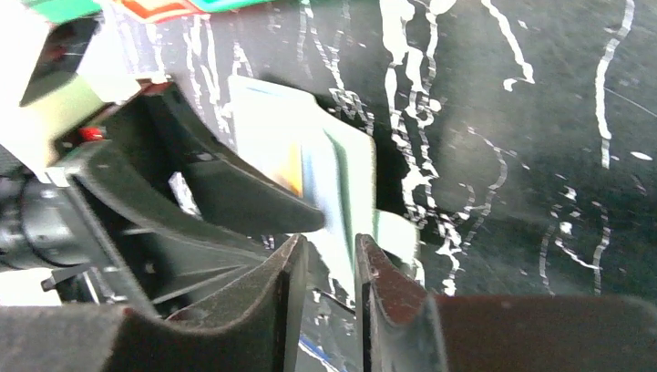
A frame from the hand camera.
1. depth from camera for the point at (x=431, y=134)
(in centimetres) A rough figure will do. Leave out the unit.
18
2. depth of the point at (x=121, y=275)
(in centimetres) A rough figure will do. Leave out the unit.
18
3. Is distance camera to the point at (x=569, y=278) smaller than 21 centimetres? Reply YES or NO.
YES
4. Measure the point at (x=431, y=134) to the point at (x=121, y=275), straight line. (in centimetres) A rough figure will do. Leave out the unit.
15
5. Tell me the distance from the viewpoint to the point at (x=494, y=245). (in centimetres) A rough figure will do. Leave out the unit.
17
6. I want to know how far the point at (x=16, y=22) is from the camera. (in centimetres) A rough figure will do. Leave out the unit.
15
